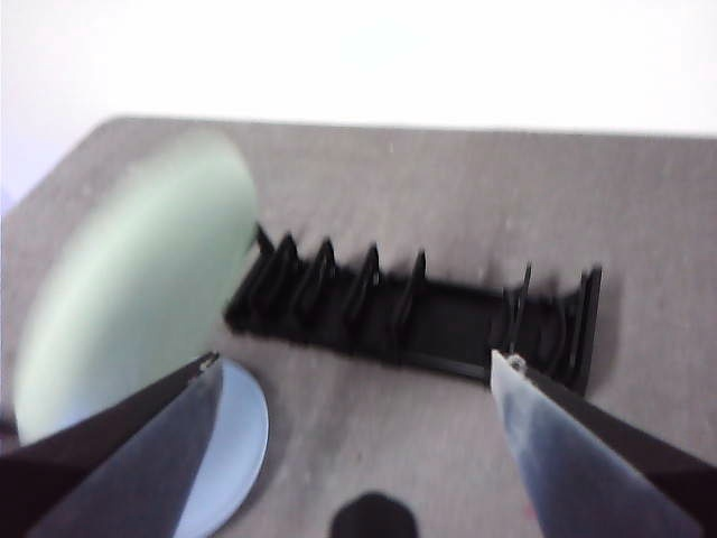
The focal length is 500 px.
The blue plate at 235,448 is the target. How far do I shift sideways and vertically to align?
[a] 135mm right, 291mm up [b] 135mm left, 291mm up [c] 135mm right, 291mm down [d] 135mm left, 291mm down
d
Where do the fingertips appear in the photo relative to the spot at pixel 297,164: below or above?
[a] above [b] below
b
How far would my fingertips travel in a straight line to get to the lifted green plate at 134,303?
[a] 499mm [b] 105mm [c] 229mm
c
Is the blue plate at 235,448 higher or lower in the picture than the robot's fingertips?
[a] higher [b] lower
b
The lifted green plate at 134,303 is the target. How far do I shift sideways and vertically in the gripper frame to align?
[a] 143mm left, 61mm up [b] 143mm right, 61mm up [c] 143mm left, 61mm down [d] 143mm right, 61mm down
c
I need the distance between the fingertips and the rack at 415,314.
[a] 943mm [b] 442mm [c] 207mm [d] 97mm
b
